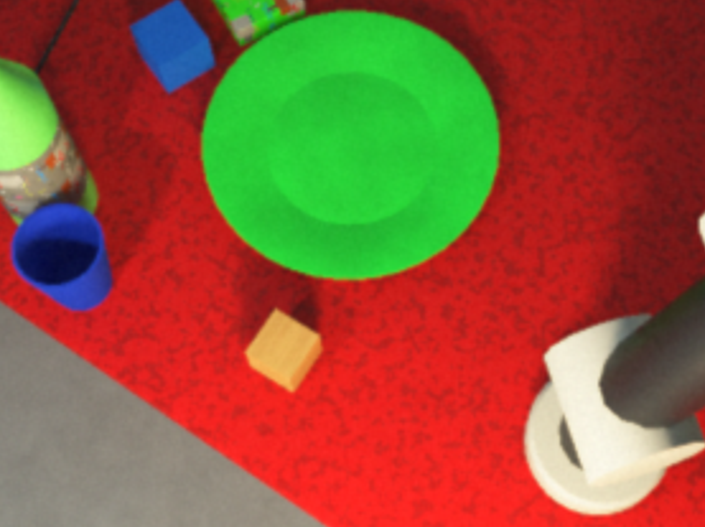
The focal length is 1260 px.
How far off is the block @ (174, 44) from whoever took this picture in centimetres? 113.5 cm.
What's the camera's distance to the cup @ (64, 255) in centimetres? About 110.8 cm from the camera.
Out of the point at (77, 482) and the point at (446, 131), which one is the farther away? My answer is the point at (77, 482).
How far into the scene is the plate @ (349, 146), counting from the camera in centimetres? About 114.8 cm.
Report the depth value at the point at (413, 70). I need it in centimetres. Roughly 116.7 cm from the viewpoint.
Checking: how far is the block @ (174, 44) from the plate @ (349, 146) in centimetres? The distance is about 18.2 cm.
